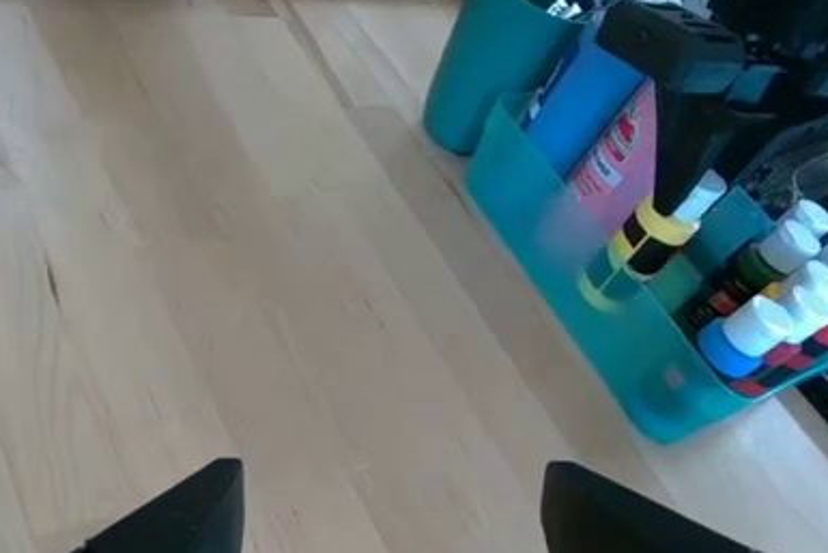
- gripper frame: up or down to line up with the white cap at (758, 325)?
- down
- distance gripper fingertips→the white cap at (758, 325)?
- 0.334 meters
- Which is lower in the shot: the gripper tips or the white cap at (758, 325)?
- the gripper tips
